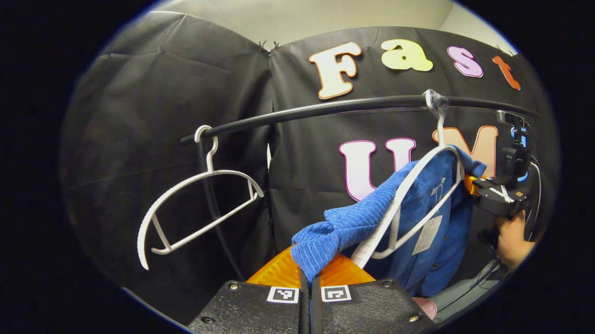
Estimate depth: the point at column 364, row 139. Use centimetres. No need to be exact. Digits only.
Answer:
66
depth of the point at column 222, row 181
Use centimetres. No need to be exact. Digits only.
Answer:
57
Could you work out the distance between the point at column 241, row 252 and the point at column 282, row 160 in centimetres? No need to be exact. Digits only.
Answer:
53
